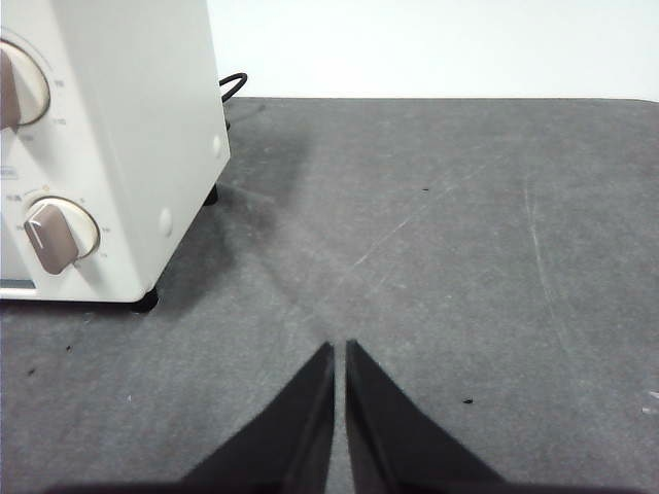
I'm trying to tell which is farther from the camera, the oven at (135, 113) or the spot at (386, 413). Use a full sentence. Between the oven at (135, 113) and the spot at (386, 413), the greater distance from the camera belongs to the oven at (135, 113).
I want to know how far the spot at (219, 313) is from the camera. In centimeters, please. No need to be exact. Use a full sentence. The camera is separated from the spot at (219, 313) by 30 centimeters.
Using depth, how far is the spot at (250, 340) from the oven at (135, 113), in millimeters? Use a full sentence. The spot at (250, 340) and the oven at (135, 113) sit about 143 millimeters from each other.
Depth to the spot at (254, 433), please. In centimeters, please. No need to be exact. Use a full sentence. The z-distance from the camera to the spot at (254, 433) is 8 centimeters.
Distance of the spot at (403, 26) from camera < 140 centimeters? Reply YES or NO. YES
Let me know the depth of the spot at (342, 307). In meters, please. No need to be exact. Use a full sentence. Looking through the camera, the spot at (342, 307) is about 0.30 meters away.
